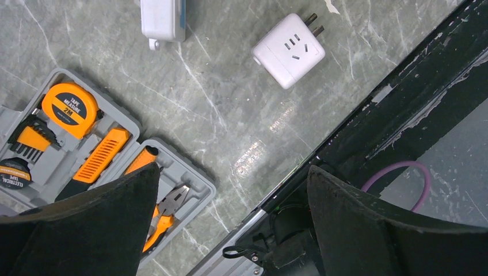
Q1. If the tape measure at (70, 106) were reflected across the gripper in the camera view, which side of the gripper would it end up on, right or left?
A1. Right

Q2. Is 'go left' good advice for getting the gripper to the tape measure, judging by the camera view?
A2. Yes

